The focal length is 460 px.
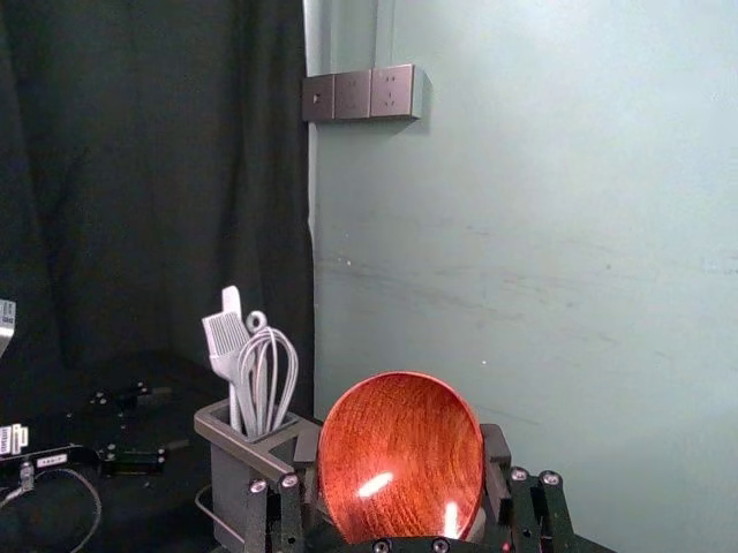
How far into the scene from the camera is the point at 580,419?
0.755 metres

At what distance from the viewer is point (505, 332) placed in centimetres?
80.6

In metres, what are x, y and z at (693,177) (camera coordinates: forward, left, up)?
(0.615, -0.445, 0.136)

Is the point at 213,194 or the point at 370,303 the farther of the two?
the point at 370,303

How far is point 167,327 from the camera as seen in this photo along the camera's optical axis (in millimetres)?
911

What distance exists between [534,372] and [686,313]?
24.8 cm

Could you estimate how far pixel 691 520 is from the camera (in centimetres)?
68.4

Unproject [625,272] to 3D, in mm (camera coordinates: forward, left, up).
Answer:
(681, -389, 7)

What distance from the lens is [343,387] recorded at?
105.2 cm

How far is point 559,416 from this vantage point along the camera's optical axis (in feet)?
2.538

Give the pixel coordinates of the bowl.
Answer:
(400, 457)

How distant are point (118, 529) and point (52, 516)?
75 mm

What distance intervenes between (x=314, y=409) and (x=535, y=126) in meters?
0.800

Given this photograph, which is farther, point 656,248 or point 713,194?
point 656,248

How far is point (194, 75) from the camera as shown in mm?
833

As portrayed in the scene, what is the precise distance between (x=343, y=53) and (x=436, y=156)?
0.306 m

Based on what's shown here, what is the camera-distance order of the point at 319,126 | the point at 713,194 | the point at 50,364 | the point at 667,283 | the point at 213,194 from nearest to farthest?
the point at 713,194 < the point at 667,283 < the point at 50,364 < the point at 213,194 < the point at 319,126

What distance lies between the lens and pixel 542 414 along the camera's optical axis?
79.1 centimetres
